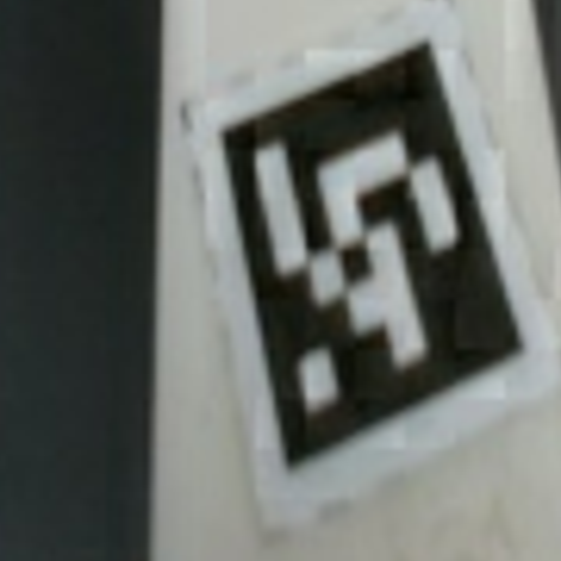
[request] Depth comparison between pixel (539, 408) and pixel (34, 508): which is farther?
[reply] pixel (34, 508)
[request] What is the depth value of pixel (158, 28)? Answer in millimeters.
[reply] ~174 millimetres
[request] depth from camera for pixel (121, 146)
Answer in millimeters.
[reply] ~174 millimetres
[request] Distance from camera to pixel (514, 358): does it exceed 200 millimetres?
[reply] no
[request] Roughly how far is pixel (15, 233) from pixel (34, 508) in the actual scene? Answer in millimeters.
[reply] ~27 millimetres
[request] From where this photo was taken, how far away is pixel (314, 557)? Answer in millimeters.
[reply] ~77 millimetres
